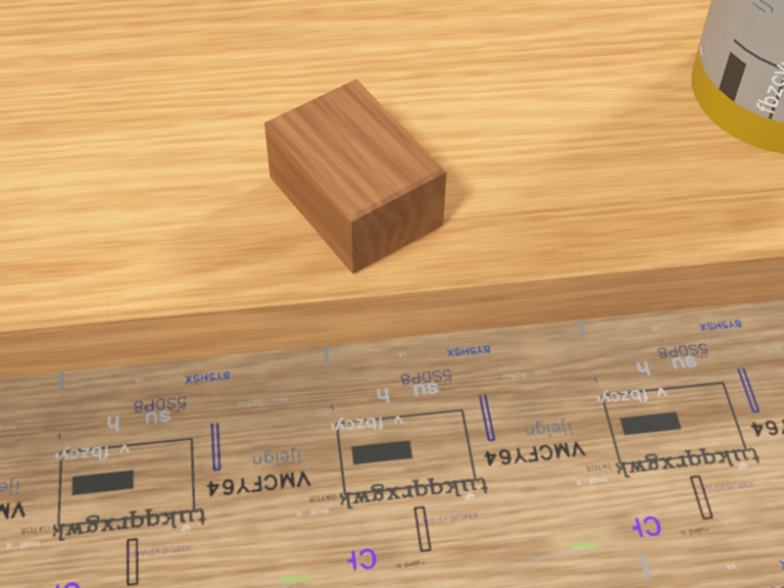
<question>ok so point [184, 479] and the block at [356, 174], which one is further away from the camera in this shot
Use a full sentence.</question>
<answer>Of the two, point [184, 479] and the block at [356, 174], the farther is point [184, 479].</answer>
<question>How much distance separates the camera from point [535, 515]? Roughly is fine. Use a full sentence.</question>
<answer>Relative to the camera, point [535, 515] sits at a depth of 1.32 m.</answer>
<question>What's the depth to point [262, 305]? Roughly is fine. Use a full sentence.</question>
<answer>From the viewpoint of this photo, point [262, 305] is 0.40 m away.</answer>
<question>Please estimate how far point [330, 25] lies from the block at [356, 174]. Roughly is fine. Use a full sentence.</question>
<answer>The 3D distance between point [330, 25] and the block at [356, 174] comes to 0.11 m.</answer>
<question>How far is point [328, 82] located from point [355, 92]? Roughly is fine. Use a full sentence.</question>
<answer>Measured in 3D, the distance from point [328, 82] to point [355, 92] is 0.05 m.</answer>
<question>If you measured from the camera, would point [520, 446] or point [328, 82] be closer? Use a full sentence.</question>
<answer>In the depth comparison of point [520, 446] and point [328, 82], the closer one is point [328, 82].</answer>
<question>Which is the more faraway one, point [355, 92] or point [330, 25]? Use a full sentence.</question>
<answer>Seen from the camera, of point [355, 92] and point [330, 25] the further one is point [330, 25].</answer>
